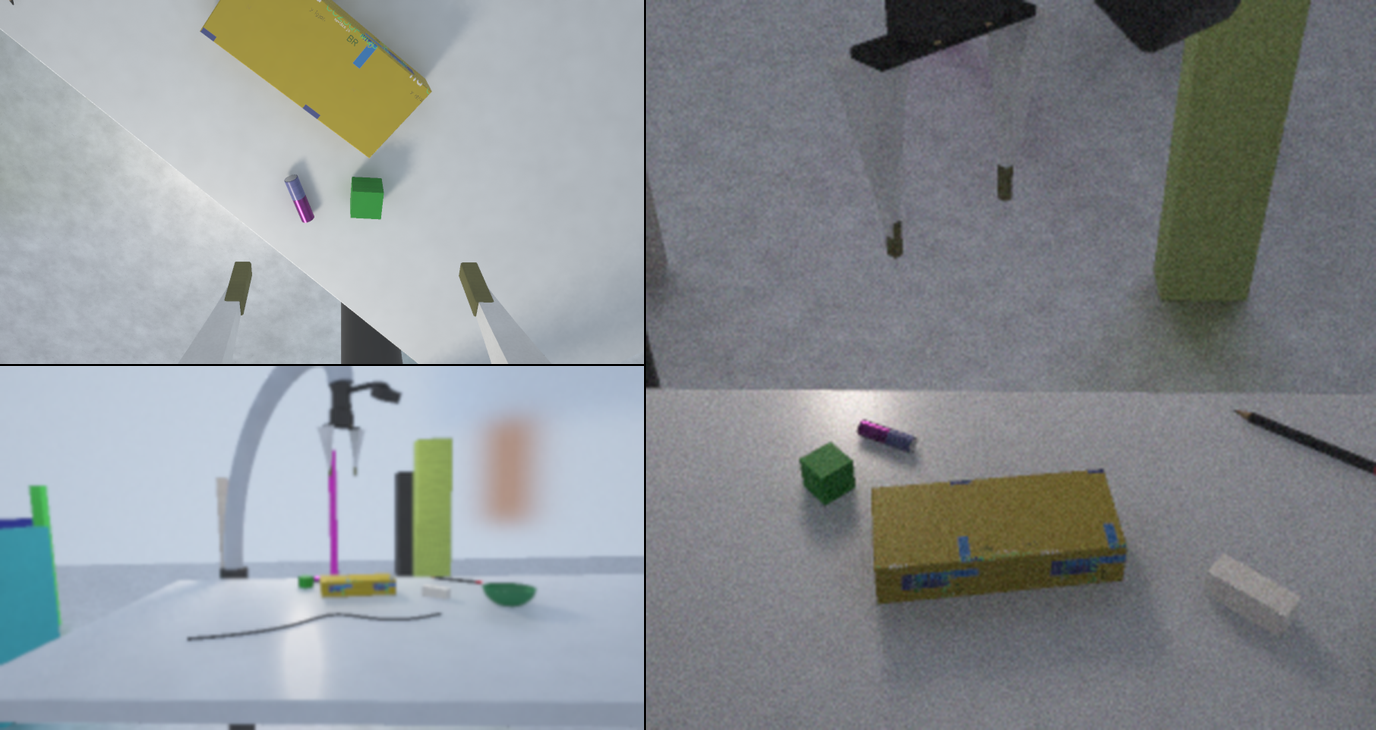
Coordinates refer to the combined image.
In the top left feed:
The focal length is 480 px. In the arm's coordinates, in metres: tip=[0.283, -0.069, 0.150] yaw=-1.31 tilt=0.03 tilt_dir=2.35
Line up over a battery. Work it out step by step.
Battery: at (299, 198)
Where the gripper would land: (348, 81)
Gap right in the image ≈ -0.045 m
Gap up in the image ≈ -0.127 m
Image right, in the arm's axes = (cos(yaw), sin(yaw)) = (cos(-1.31), sin(-1.31)) = (0.258, -0.966)
Image up, in the arm's axes = (-sin(yaw), cos(yaw)) = (0.966, 0.258)
Move = gap right × image right + gap up × image up = -0.045 × (0.258, -0.966) + (-0.127) × (0.966, 0.258) = (-0.134, 0.011) m
Goal = tip + move = (0.283, -0.069) + (-0.134, 0.011) = (0.149, -0.058) m
Length of the move = √((-0.134)² + 0.011²) = 0.134 m
Lined up before the move (within 0.02 m)? 0.134 ≥ 0.02, so no
